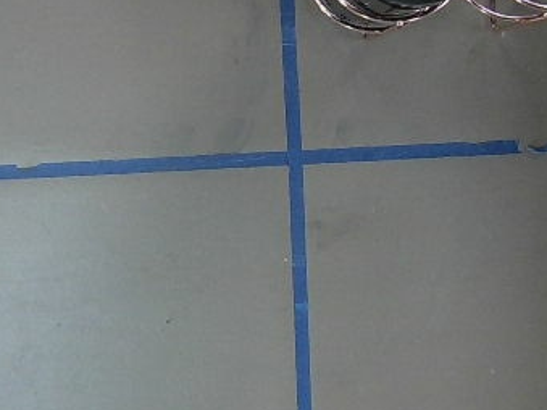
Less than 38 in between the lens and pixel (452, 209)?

yes

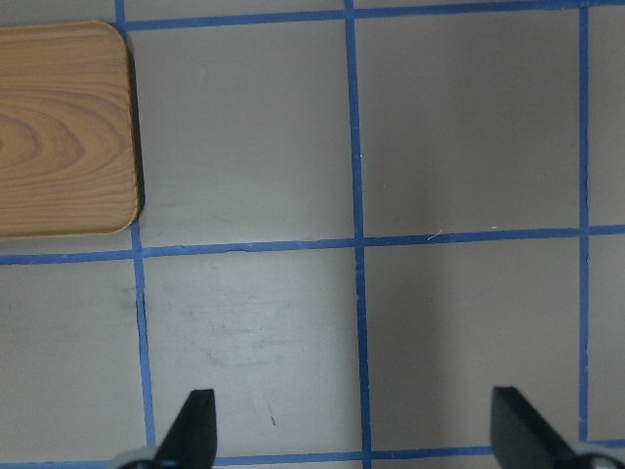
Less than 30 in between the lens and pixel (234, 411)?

yes

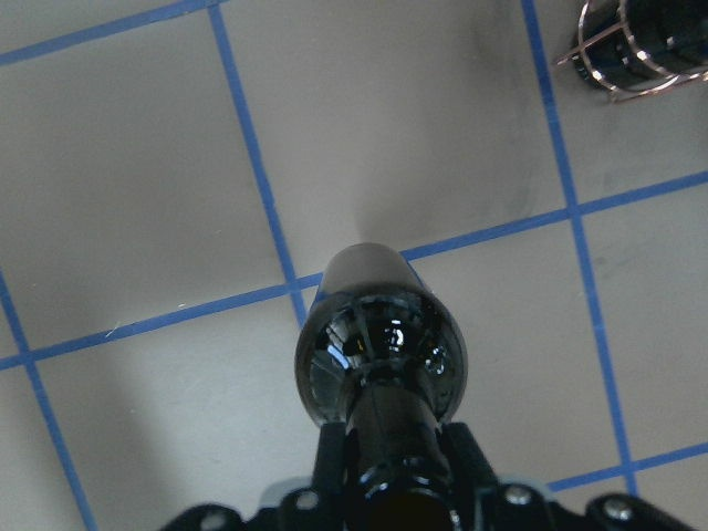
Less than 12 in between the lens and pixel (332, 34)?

no

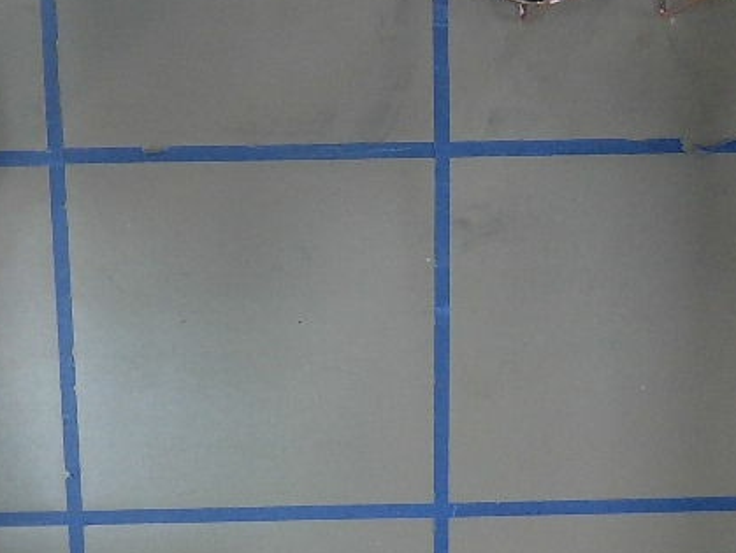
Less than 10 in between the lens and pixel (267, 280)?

no

